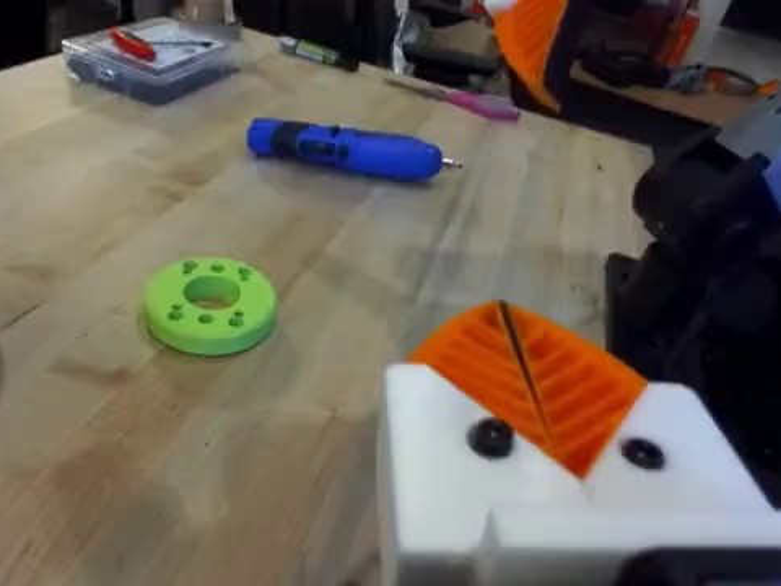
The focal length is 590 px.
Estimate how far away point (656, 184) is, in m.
0.419
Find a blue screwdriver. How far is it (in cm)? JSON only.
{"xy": [345, 152], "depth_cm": 60.9}
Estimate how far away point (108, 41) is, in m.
0.696
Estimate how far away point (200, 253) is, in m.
0.472
